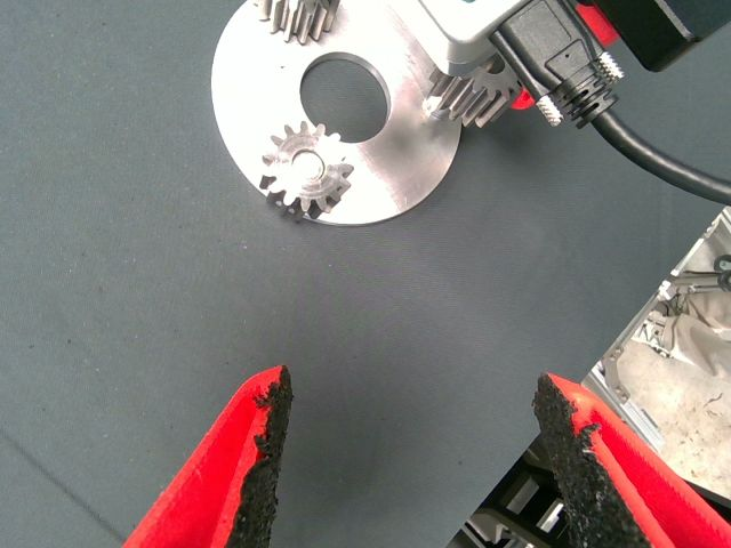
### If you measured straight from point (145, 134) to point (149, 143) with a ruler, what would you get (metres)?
0.005 metres

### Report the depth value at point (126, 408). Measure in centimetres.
20.2 centimetres

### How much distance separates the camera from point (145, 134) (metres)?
0.212 metres

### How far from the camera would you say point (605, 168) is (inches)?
11.6 inches

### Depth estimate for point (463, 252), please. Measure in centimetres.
25.9 centimetres

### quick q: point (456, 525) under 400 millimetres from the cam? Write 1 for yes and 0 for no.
1

